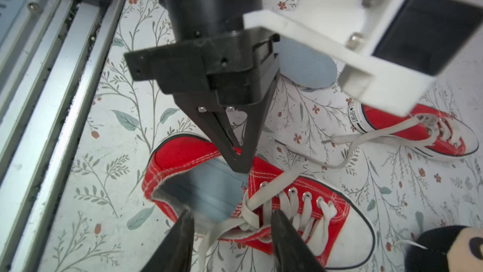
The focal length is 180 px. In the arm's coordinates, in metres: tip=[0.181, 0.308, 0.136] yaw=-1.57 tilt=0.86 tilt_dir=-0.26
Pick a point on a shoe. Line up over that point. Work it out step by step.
Shoe: at (246, 195)
Spot straight below the gripper: (202, 205)
Error right in the picture ~ 0.026 m
Error up in the picture ~ 0.011 m
Picture right, in the arm's axes = (cos(yaw), sin(yaw)) = (cos(-1.57), sin(-1.57)) = (0.001, -1.000)
Picture up, in the arm's axes = (-sin(yaw), cos(yaw)) = (1.000, 0.001)
Move = error right * picture right + error up * picture up = 0.026 * (0.001, -1.000) + 0.011 * (1.000, 0.001) = (0.011, -0.026) m
New position = tip + move = (0.181, 0.308) + (0.011, -0.026) = (0.192, 0.282) m
Distance to move = sqrt(0.011**2 + (-0.026)**2) = 0.028 m
Already lined up (within 0.02 m)? 0.028 >= 0.02, so no
